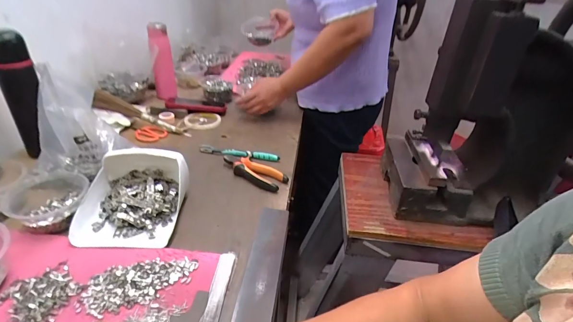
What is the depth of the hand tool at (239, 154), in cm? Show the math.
Opposite edges: (199, 148), (280, 158)
Actual size parallel to the image plane ≈ 19.1 cm
Apparent size = √((280 − 199)² + (158 − 148)²) = 82 px
Focal length ≈ 320 px
Distance = focal length × actual size / apparent size = 320 × 19.1 / 82 = 74.5 cm
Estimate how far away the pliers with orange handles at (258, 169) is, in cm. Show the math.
Opposite edges: (223, 156), (286, 183)
Actual size parallel to the image plane ≈ 14.7 cm
Apparent size = √((286 − 223)² + (183 − 156)²) = 69 px
Distance = focal length × actual size / apparent size = 320 × 14.7 / 69 = 68.2 cm
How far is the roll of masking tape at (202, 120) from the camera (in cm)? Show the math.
Opposite edges: (183, 121), (221, 121)
Actual size parallel to the image plane ≈ 10.4 cm
Apparent size = 221 − 183 = 38 px
Distance = focal length × actual size / apparent size = 320 × 10.4 / 38 = 87.6 cm
